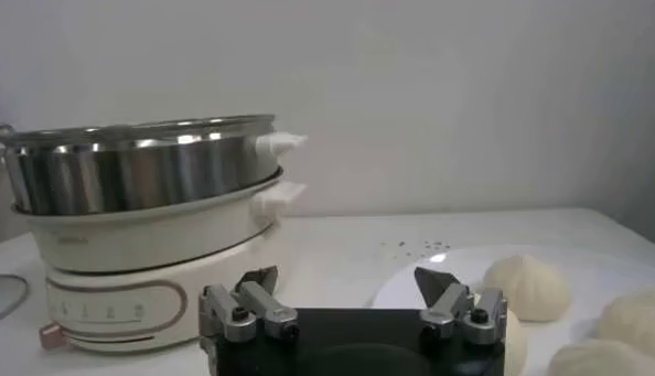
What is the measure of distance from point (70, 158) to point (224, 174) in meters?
0.12

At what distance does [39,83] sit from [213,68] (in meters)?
0.42

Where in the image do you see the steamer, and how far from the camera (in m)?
[151,210], 0.311 m

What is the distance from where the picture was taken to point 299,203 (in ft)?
2.52

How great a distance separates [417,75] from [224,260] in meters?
0.49

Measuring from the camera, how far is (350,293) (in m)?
0.47

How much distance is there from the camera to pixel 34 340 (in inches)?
16.20

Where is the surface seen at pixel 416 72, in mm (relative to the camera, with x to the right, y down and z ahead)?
(163, -213, 663)

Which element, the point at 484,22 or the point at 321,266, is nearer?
the point at 321,266

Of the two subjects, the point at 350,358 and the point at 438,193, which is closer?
the point at 350,358

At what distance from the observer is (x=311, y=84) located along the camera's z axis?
0.70 metres

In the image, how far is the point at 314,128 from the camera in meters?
0.72

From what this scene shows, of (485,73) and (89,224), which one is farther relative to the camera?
(485,73)

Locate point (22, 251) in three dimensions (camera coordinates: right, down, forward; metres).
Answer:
(-0.609, 0.128, 0.719)

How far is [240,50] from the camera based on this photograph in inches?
27.91

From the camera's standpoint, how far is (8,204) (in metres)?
0.89

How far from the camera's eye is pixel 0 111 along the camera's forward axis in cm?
83.6

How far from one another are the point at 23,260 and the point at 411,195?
74.9 centimetres
